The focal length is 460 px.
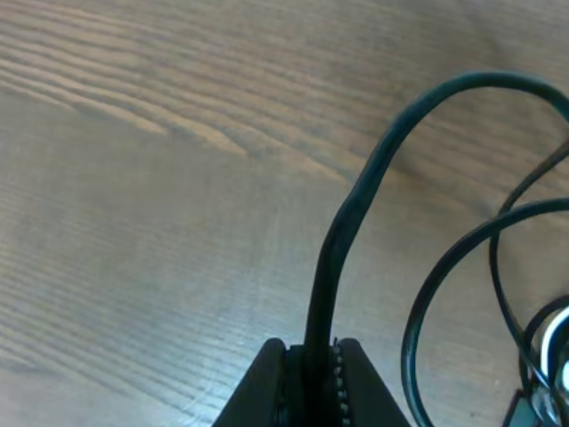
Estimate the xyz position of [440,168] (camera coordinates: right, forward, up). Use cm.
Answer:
(10.9, 31.6, 3.1)

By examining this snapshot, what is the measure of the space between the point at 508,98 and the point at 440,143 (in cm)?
6.0

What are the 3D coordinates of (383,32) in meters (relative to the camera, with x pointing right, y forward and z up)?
(0.074, 0.337, 0.135)

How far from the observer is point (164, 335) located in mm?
321

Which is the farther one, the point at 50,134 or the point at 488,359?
the point at 50,134

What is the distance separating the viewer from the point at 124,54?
1.176 ft

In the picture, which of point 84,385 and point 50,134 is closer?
point 84,385

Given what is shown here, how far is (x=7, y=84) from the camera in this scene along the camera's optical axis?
0.365m

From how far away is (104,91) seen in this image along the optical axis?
0.355 metres

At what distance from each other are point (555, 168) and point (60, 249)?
353 millimetres

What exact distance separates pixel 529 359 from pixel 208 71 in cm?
30.0

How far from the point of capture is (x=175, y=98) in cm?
34.8

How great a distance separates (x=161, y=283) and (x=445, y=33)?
273mm

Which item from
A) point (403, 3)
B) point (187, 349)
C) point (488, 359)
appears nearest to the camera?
point (488, 359)

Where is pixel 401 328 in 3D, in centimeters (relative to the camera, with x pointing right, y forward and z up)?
(7.8, 30.3, -7.6)

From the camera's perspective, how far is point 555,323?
291mm

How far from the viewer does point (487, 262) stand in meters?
0.302

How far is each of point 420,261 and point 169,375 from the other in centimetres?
18.4

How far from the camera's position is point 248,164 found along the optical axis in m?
0.333

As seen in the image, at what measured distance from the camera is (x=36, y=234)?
34.3cm

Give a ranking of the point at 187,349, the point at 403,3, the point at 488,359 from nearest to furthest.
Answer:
the point at 488,359, the point at 187,349, the point at 403,3

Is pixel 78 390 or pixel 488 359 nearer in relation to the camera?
pixel 488 359

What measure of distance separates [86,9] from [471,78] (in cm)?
30.1
